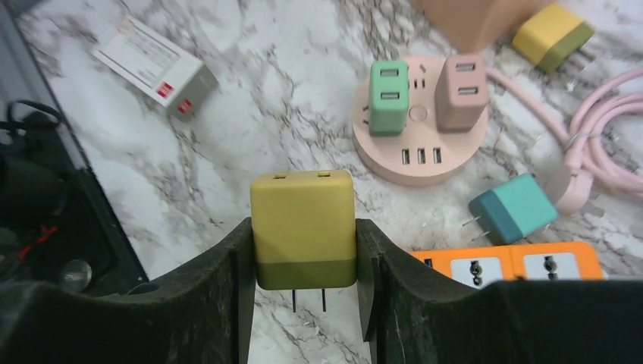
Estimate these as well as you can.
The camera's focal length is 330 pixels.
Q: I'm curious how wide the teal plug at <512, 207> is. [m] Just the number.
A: 0.050
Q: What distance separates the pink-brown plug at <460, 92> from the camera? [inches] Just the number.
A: 8.6
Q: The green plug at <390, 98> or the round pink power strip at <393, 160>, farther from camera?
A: round pink power strip
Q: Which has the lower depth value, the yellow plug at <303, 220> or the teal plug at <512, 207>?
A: yellow plug
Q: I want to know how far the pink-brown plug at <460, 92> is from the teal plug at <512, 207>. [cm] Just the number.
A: 9.4
